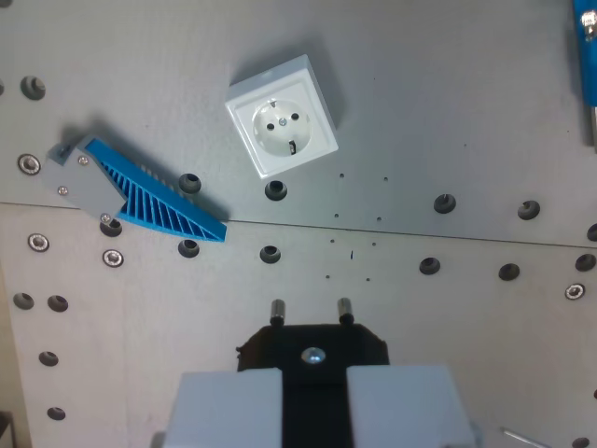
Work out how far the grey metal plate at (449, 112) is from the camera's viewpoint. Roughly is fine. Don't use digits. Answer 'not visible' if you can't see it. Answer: Forty-two centimetres.
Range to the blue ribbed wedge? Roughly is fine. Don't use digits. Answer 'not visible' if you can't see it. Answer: Forty-two centimetres.
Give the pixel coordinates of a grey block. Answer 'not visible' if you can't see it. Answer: (87, 184)
